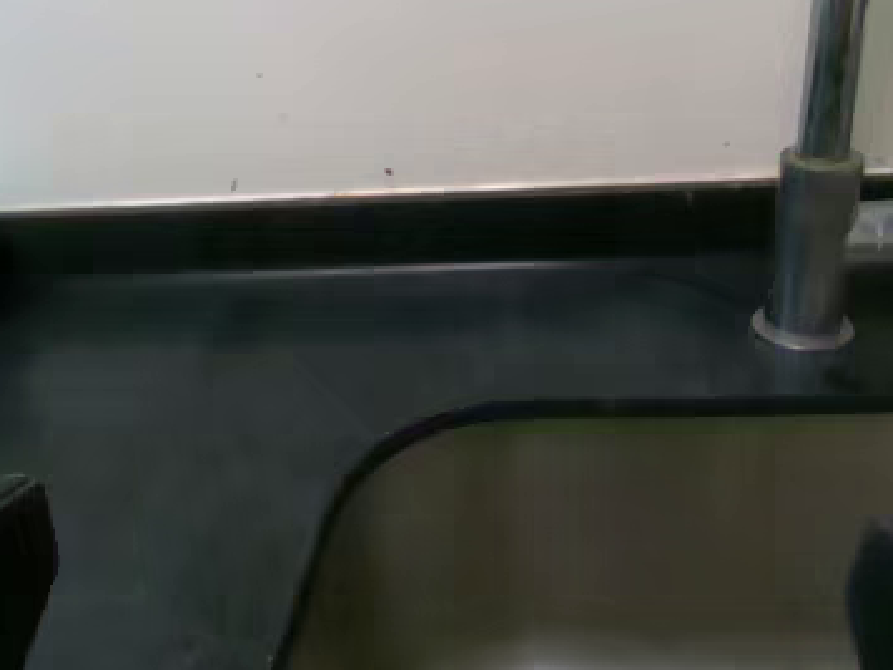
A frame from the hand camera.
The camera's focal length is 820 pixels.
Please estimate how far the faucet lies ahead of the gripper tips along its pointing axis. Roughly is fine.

Something like 23 centimetres.

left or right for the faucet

Right, no doubt.

